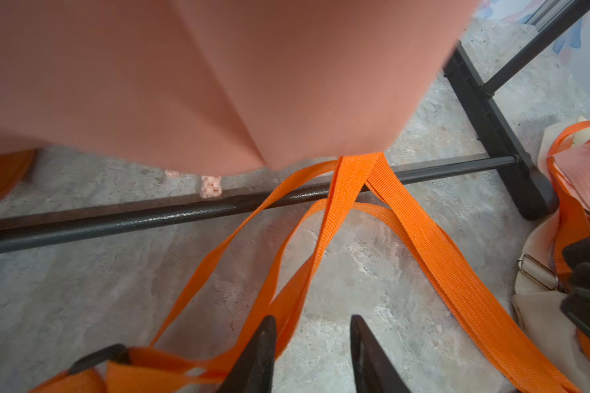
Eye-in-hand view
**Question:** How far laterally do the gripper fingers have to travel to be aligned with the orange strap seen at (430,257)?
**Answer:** 0.099 meters to the right

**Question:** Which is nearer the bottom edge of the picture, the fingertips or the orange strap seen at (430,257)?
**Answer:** the fingertips

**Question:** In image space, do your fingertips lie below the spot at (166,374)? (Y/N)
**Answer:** N

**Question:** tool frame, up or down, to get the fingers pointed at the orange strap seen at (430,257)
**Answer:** down

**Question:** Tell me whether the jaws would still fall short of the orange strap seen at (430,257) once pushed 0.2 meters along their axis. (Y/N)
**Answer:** N

